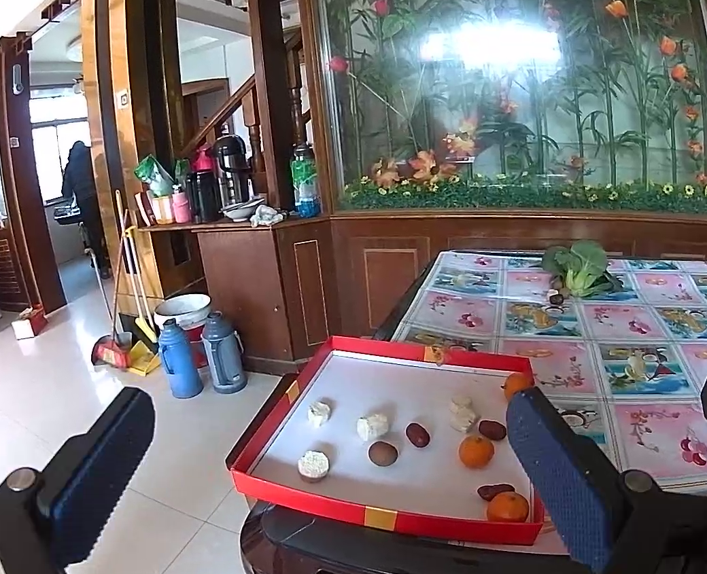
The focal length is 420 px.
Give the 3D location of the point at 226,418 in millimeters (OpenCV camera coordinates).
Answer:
(-522, 551, 1631)

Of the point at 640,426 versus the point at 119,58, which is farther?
the point at 119,58

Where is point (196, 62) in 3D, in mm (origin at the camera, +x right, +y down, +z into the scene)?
(-2169, -3161, 4976)

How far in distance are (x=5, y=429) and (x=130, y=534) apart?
1.056 metres

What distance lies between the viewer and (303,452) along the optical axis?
38.2 centimetres

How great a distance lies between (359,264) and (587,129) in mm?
1122

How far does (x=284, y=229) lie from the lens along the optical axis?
1.694m

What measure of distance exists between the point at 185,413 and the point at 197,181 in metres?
1.025

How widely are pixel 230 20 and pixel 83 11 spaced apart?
9.763 ft

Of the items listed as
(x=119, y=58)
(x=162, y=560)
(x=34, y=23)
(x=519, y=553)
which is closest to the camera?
(x=519, y=553)

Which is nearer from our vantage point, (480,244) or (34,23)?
(480,244)

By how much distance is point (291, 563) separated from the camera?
283mm

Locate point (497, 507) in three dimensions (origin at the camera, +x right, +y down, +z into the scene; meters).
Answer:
(0.114, 0.170, 0.278)

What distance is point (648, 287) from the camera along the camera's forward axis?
69.1cm

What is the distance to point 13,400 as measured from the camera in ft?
5.411

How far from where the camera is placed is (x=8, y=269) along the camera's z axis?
2787 millimetres

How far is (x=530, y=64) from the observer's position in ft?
4.481

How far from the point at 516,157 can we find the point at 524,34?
50.6cm

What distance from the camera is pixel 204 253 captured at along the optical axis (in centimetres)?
182.4

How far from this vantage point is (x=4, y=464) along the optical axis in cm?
119.0

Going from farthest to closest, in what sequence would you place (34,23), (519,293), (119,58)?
1. (34,23)
2. (119,58)
3. (519,293)

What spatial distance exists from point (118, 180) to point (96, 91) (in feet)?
1.793

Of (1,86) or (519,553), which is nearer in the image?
(519,553)
